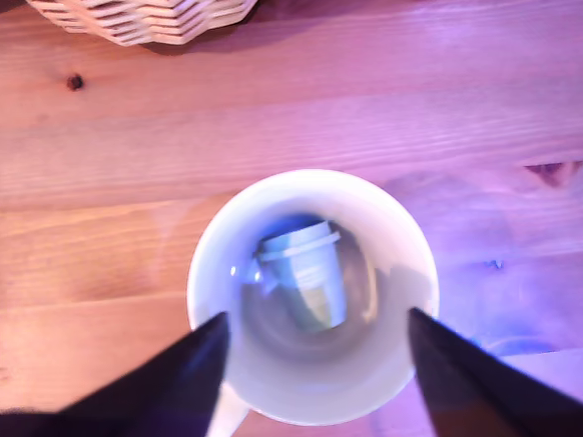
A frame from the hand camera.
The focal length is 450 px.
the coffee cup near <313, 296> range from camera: 18.8 centimetres.
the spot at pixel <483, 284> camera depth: 22.7 centimetres.
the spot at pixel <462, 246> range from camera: 23.0 centimetres.
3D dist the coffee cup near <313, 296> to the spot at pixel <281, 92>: 11.5 centimetres.
